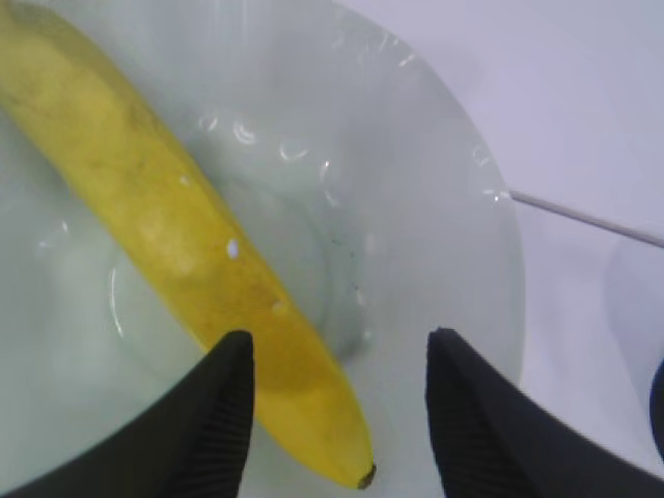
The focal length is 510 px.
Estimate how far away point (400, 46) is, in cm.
19.7
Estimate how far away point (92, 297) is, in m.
0.192
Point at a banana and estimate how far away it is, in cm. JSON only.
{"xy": [65, 93], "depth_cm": 14.3}
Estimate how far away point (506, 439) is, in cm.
7.4
